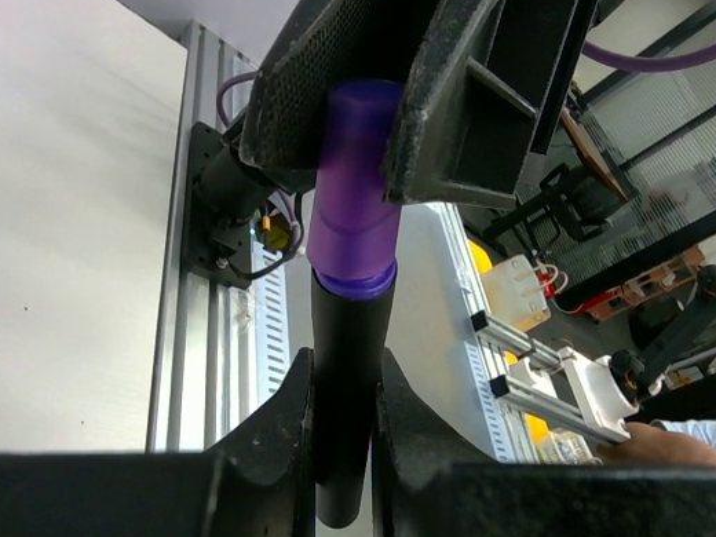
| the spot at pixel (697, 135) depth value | 399 centimeters. |
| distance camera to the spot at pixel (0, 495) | 3 centimeters. |
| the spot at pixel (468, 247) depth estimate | 101 centimeters. |
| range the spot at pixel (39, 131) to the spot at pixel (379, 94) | 44 centimeters. |
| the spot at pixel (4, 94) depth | 43 centimeters. |
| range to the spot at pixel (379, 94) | 8 centimeters. |
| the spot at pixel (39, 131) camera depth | 43 centimeters. |
